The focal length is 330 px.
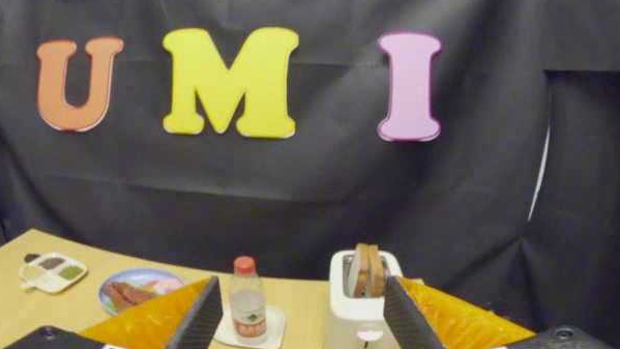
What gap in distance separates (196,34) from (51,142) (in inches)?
23.80

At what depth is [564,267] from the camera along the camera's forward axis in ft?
2.080

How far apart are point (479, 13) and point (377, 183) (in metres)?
0.604

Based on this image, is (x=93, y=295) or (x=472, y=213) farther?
(x=472, y=213)

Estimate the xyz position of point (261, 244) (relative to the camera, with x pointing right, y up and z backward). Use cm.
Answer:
(-12.9, -21.9, -87.3)

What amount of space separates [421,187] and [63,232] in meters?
1.126

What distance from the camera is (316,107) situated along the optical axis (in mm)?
806

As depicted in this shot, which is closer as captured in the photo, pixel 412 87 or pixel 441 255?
pixel 412 87

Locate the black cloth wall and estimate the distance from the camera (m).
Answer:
(279, 190), 0.842 m

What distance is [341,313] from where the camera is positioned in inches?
17.61

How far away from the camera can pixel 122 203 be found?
852 mm

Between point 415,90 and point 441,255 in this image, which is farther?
point 441,255

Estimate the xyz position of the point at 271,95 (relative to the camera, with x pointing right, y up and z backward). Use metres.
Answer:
(-0.095, 0.221, -0.800)

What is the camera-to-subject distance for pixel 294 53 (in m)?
0.776

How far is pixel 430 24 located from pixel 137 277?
1028 mm

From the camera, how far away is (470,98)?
0.784 m

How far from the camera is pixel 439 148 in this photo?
0.820 meters

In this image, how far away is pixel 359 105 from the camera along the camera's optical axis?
2.614ft
